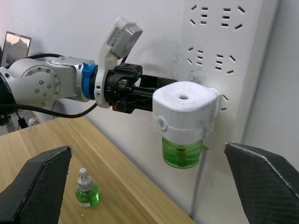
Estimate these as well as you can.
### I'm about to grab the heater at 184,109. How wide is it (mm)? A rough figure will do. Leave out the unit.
63

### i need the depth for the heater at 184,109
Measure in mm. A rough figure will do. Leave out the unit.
196

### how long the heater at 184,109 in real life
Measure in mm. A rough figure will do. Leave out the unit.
94

